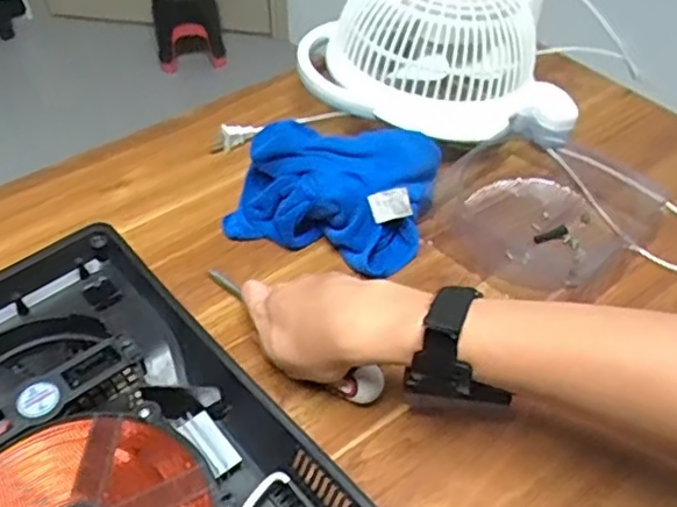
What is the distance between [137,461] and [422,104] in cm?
43.3

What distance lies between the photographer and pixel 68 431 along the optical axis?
1.382ft

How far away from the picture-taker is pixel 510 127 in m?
0.711

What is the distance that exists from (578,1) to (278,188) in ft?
1.534

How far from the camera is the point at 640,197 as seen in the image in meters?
0.652

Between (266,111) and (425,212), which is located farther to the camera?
(266,111)

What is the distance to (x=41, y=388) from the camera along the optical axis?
0.452 m

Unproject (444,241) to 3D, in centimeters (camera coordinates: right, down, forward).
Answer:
(9.6, -1.1, 61.9)

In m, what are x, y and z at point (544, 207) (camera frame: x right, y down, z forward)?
(0.200, -0.045, 0.659)

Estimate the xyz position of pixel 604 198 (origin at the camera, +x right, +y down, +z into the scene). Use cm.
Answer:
(26.3, -5.5, 67.2)

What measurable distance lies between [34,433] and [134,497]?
0.263ft

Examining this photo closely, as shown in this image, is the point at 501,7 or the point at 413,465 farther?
the point at 501,7

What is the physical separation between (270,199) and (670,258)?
1.216 ft

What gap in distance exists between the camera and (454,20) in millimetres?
660

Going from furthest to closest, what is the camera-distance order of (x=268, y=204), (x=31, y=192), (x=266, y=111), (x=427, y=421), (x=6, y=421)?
1. (x=266, y=111)
2. (x=31, y=192)
3. (x=268, y=204)
4. (x=427, y=421)
5. (x=6, y=421)

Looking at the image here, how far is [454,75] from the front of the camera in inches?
26.82

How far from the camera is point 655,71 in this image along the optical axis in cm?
80.2

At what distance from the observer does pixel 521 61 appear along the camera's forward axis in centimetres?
73.1

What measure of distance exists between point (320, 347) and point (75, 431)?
158 millimetres

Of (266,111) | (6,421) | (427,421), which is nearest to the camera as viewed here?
(6,421)

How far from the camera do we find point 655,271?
60.8 centimetres

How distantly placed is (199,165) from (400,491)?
388 mm

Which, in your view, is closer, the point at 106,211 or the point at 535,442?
the point at 535,442
